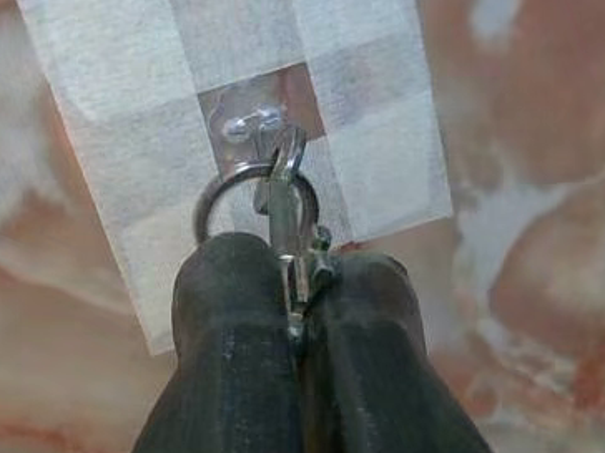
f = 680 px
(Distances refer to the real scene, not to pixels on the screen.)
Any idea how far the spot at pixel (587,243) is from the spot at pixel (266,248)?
~15.5cm
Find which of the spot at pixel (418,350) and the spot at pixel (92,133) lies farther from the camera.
the spot at pixel (92,133)
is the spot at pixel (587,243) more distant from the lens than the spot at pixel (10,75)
yes
